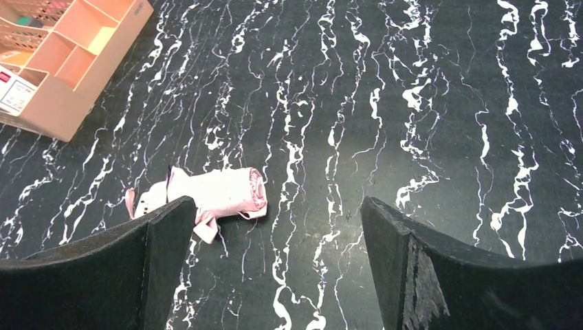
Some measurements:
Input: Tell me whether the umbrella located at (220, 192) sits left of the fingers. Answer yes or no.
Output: Yes
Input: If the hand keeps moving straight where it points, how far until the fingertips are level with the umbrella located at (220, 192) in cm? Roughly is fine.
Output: About 13 centimeters along the axis.
